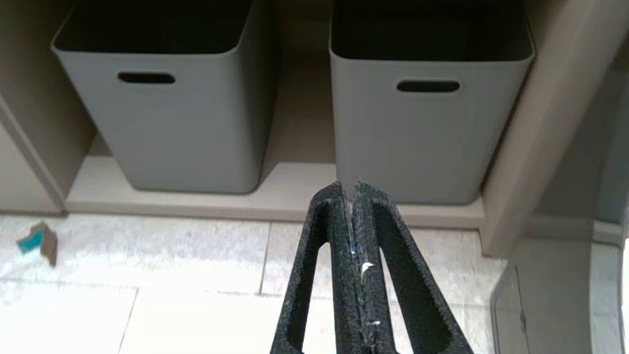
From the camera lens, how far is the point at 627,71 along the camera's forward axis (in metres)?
0.444

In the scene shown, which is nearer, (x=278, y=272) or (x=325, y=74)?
(x=278, y=272)

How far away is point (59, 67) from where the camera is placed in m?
0.867

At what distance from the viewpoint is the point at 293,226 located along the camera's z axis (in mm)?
906

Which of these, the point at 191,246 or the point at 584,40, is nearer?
the point at 584,40

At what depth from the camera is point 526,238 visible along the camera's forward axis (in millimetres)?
657

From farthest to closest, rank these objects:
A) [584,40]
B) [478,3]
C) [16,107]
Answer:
1. [478,3]
2. [16,107]
3. [584,40]

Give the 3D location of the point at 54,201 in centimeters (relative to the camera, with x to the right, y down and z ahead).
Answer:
(-44.9, 4.1, 88.1)

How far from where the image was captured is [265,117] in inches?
35.65

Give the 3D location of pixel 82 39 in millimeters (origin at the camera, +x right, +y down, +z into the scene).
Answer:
(-332, -196, 746)

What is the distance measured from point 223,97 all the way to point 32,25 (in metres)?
0.330

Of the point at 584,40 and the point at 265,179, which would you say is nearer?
the point at 584,40

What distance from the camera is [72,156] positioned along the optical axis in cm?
91.5

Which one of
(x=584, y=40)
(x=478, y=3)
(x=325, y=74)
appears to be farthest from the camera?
(x=325, y=74)

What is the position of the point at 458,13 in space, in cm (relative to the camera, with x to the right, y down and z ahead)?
(24.6, -28.0, 91.3)

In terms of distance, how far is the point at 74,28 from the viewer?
734 mm

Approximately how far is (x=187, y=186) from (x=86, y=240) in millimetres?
201

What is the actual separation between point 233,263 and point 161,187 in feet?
0.617

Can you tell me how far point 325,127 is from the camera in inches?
39.79

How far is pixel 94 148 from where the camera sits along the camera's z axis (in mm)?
981

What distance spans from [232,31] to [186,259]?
16.28 inches

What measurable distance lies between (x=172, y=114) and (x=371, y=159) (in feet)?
0.993

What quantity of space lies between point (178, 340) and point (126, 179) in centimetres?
32.3
